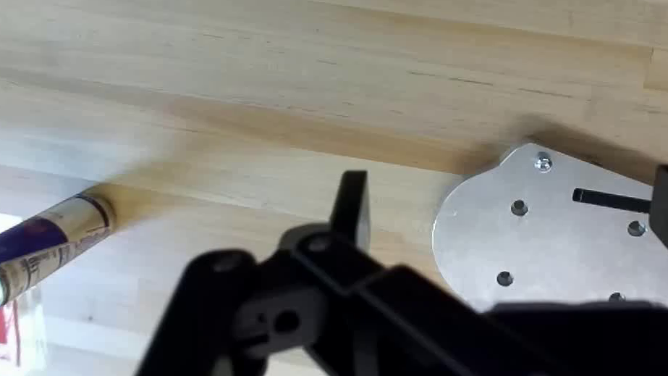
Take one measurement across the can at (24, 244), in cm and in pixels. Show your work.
Actual span ≈ 5.0 cm
Endpoints: (13, 227), (45, 277)
Apparent span = √((45 − 13)² + (277 − 227)²) = 59 px
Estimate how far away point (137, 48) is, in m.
0.490
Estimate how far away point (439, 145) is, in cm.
47.6
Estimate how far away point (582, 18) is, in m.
0.434
